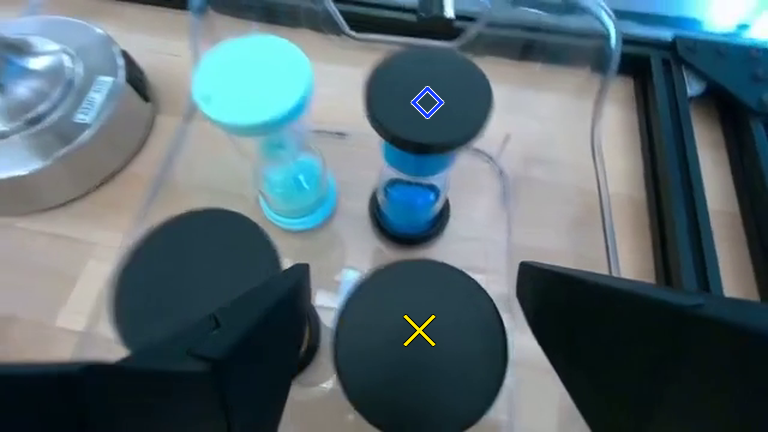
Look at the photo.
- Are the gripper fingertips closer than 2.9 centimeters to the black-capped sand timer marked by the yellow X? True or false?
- true
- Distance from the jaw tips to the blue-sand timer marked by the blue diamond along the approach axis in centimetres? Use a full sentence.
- Along where the gripper points, the separation between its tips and the blue-sand timer marked by the blue diamond is 5 centimeters.
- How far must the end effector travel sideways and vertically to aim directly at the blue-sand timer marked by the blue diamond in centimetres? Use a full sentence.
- Aligning the claw with the blue-sand timer marked by the blue diamond in the gripper frame takes 1 centimeter to the right and 4 centimeters up.
